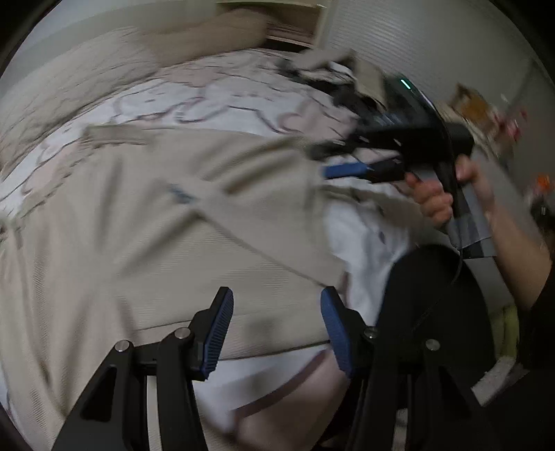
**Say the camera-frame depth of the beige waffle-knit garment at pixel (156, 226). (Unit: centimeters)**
About 23.4 centimetres.

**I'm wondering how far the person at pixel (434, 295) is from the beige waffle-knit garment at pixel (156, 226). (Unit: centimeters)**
About 35.7 centimetres.

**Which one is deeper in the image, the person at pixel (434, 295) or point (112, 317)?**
The person at pixel (434, 295).

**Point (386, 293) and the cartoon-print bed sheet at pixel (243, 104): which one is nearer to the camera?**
Point (386, 293).

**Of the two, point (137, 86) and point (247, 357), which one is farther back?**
Point (137, 86).

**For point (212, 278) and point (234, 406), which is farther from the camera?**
Point (212, 278).

